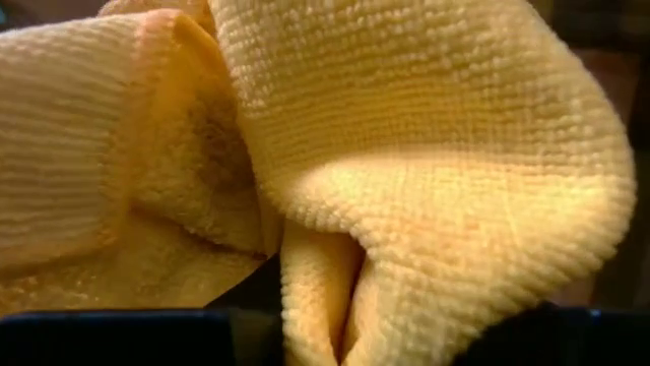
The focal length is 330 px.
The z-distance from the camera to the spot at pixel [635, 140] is 14.6 centimetres.
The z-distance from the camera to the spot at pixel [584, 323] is 3.8 centimetres.
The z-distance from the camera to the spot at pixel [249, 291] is 6.4 centimetres.
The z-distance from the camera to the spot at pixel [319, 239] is 7.2 centimetres.
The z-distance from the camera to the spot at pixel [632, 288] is 15.0 centimetres.
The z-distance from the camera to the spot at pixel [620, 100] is 14.7 centimetres.
